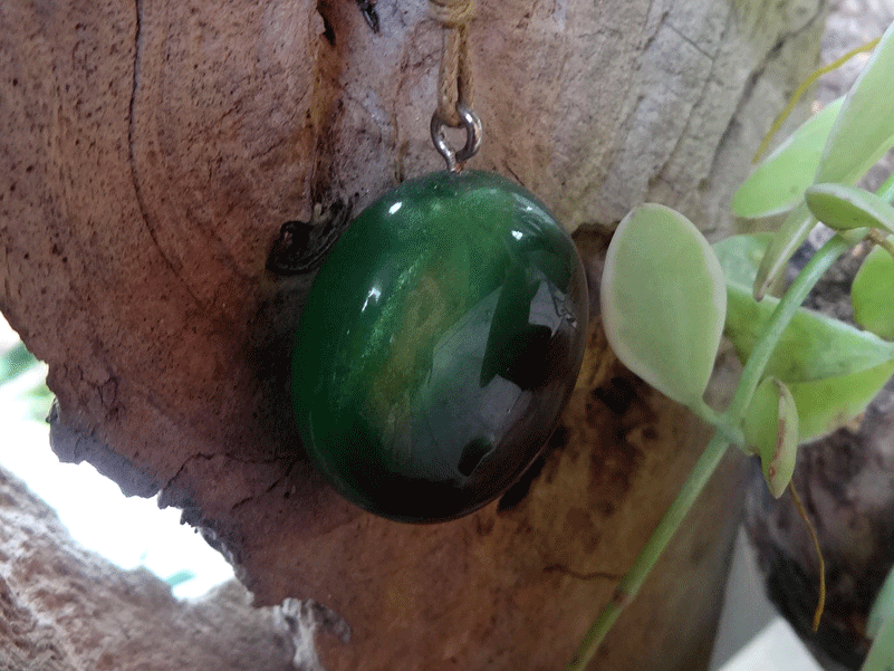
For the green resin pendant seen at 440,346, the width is 3 centimeters.
